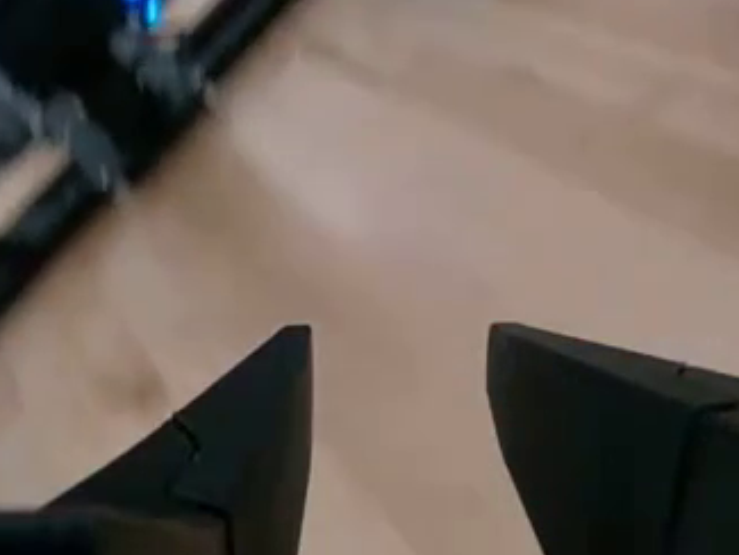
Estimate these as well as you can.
Please report the distance between the lens and the spot at pixel (x=30, y=242). Answer in millimeters. Leave out the unit.
Answer:
583
which is nearer, the spot at pixel (x=528, y=128) or the spot at pixel (x=133, y=492)
Answer:
spot at pixel (x=133, y=492)
Could you figure out which of the spot at pixel (x=651, y=287) and the spot at pixel (x=273, y=151) is farther away?
Answer:
spot at pixel (x=273, y=151)
Say how far the spot at pixel (x=48, y=278) is from the spot at pixel (x=273, y=151). Answer in millimeters. Leave out the unit.
Answer:
223
